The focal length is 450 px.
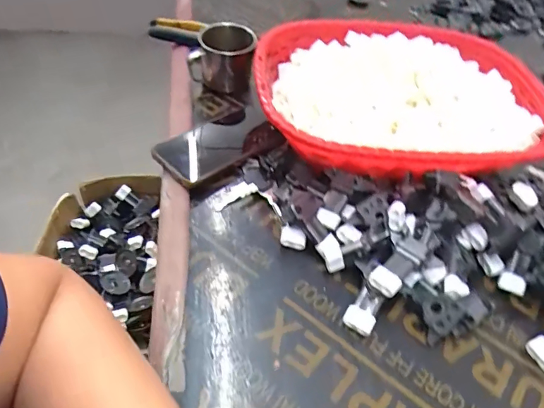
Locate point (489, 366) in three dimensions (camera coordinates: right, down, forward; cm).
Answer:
(19.4, 14.5, 41.0)

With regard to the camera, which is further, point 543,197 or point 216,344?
point 543,197

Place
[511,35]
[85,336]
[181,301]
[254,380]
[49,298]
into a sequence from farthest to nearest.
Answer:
[511,35]
[181,301]
[254,380]
[49,298]
[85,336]

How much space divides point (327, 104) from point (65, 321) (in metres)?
0.390

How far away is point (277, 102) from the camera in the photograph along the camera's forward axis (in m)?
0.517

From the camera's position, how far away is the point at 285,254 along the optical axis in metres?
0.465

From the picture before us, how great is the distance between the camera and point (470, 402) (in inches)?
15.19

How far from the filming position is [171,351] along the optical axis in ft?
1.240

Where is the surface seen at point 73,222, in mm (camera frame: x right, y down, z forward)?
(-327, 31, 715)

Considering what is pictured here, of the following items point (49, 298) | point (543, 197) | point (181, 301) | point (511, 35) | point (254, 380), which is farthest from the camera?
point (511, 35)

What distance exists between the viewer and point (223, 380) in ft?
1.211

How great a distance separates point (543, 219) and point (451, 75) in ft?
0.710

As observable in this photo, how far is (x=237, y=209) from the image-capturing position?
0.494 metres

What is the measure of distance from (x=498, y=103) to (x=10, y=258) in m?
0.558

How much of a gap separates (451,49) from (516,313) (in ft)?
1.146

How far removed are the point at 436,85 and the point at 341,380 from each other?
0.379 m

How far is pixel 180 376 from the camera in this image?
369mm

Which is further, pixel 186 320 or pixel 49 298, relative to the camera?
pixel 186 320

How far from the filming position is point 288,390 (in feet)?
1.219

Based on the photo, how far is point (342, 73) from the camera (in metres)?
0.583

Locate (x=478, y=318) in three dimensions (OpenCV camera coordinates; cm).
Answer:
(18.5, 10.3, 41.2)

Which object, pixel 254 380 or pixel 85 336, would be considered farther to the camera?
pixel 254 380

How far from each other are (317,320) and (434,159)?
0.204 m
